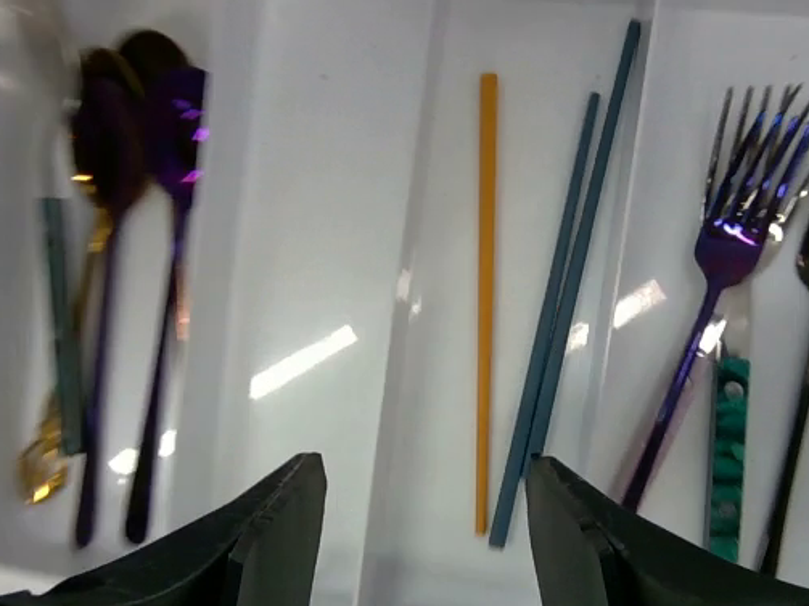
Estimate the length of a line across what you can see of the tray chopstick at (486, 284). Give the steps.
Actual size ~ 18.7 cm
Edges: (484, 534), (489, 74)
Size in pixels = sqrt((489 - 484)**2 + (534 - 74)**2) = 460 px
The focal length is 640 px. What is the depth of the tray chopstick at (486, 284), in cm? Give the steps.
Depth = focal length * actual size / size in pixels = 640 * 18.7 / 460 = 26.0 cm
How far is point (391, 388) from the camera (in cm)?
26.8
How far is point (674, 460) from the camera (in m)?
0.252
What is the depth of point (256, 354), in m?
0.276
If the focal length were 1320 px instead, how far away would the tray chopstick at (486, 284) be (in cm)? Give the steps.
Depth = focal length * actual size / size in pixels = 1320 * 18.7 / 460 = 53.7 cm
